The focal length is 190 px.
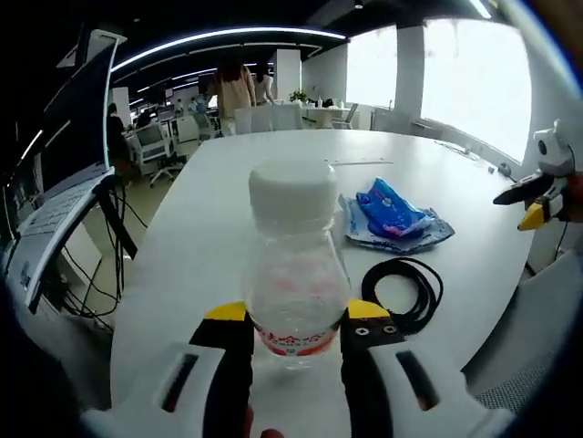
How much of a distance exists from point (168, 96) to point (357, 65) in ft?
13.162

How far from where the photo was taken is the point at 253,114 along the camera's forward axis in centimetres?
103.8

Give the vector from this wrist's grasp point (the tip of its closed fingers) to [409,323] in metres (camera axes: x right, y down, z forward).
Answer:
(0.124, 0.064, 0.035)

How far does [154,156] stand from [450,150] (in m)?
3.333

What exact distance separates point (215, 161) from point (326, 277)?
65.3cm

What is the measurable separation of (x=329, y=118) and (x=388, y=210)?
370.9cm

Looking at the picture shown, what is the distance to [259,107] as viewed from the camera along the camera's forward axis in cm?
103.3

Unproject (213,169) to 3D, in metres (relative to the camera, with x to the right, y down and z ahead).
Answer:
(-0.261, -0.151, 0.550)

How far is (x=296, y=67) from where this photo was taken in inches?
184.02

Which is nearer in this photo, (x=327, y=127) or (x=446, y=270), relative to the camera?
(x=446, y=270)

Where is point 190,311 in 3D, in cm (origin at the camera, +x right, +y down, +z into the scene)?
(-12.7, 11.2, 18.5)

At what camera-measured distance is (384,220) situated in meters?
0.301

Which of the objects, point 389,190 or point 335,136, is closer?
point 389,190

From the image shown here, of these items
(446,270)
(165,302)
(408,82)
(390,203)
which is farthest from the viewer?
(408,82)

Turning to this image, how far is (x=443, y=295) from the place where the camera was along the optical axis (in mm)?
193

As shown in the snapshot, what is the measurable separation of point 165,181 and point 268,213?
3.109 meters

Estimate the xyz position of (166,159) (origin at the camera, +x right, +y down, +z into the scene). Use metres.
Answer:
(-2.031, -0.904, 2.384)

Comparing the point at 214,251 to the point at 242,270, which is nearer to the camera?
the point at 242,270

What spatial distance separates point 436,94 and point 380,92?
1.386 m

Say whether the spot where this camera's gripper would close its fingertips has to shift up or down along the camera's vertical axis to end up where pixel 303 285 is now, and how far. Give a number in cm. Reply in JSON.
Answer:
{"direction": "up", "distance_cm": 2.3}

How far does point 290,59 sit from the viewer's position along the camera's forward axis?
447.5 cm

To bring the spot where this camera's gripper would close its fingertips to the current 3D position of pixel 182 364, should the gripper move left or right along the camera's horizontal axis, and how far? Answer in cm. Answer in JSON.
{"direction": "left", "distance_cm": 4.0}

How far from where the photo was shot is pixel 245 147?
749mm

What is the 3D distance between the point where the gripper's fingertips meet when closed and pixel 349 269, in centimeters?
14.2

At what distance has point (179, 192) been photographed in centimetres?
42.8

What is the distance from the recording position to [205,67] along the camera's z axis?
393.1 cm

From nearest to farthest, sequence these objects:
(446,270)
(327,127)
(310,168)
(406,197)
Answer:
(310,168)
(446,270)
(406,197)
(327,127)
